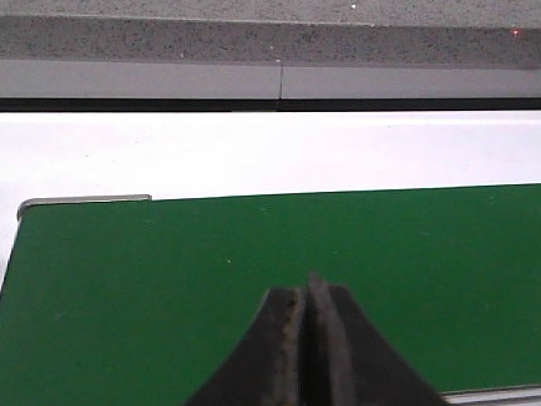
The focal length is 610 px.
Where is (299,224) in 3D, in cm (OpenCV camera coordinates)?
(1.8, 1.4, 38.3)

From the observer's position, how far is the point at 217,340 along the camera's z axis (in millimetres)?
322

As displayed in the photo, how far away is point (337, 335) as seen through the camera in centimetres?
9.4

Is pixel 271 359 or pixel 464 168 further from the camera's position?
pixel 464 168

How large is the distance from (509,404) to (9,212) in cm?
36.6

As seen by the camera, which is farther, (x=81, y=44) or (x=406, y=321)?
(x=81, y=44)

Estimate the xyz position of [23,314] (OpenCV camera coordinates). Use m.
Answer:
(-0.128, 0.058, 0.329)

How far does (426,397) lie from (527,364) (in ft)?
0.908

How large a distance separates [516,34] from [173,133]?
0.319m

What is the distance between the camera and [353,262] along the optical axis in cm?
36.4

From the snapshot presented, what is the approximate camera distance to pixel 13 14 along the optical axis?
0.493 metres

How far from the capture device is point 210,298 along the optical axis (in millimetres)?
341

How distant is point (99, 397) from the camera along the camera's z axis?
0.975ft

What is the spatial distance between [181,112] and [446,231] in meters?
0.291

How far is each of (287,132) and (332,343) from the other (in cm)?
47.4

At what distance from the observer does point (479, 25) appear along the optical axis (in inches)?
20.83

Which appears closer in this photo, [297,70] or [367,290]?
[367,290]

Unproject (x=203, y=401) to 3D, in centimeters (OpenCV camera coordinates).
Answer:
(-0.8, 2.4, 7.6)

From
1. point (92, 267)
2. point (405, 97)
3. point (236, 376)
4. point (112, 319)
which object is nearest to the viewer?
point (236, 376)

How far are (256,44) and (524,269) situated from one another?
0.959ft

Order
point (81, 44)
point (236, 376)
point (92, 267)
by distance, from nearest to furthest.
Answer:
point (236, 376) → point (92, 267) → point (81, 44)

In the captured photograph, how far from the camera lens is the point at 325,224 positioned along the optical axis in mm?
384

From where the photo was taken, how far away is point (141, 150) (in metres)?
0.529
